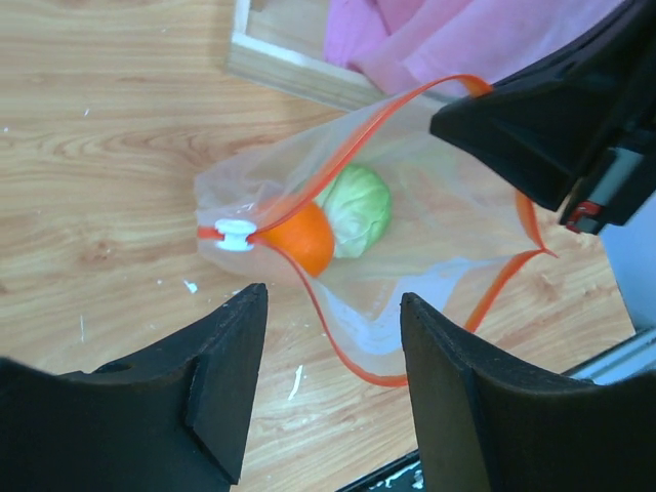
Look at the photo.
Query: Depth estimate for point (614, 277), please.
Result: 630 millimeters
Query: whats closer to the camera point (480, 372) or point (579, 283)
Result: Point (480, 372)
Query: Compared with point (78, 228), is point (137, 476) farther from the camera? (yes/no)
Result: No
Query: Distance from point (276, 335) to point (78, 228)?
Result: 202 millimeters
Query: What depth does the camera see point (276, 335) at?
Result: 394 millimeters
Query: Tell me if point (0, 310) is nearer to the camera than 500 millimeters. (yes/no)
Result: Yes
